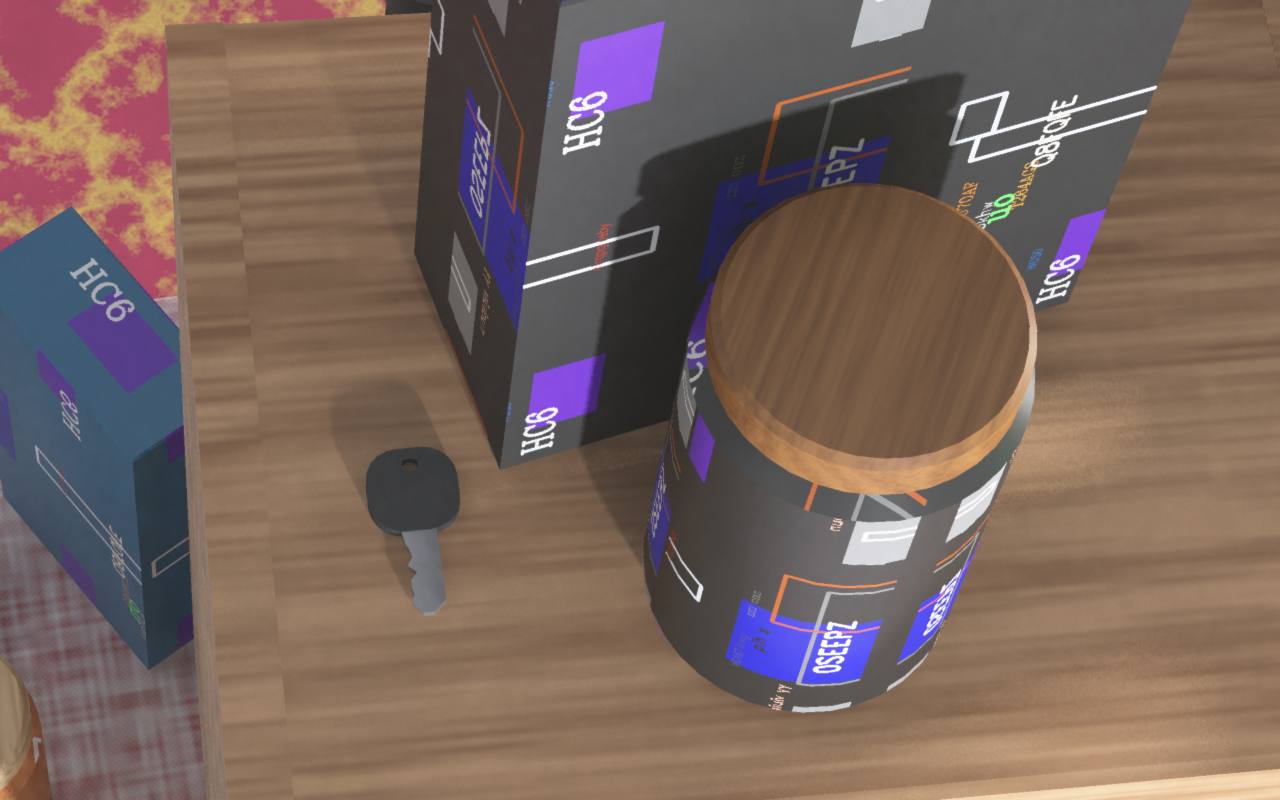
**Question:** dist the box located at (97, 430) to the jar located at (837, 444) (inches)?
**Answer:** roughly 17.8 inches

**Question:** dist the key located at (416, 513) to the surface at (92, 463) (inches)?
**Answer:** roughly 12.9 inches

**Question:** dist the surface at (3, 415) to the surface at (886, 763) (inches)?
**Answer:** roughly 18.8 inches

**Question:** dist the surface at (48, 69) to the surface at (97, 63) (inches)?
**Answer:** roughly 1.3 inches

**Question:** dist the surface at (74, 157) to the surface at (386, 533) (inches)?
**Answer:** roughly 57.2 inches

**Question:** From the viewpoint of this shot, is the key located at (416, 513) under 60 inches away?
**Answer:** yes

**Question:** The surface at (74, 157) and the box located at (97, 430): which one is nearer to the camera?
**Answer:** the box located at (97, 430)

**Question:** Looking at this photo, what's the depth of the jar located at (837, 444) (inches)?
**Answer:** roughly 28.5 inches

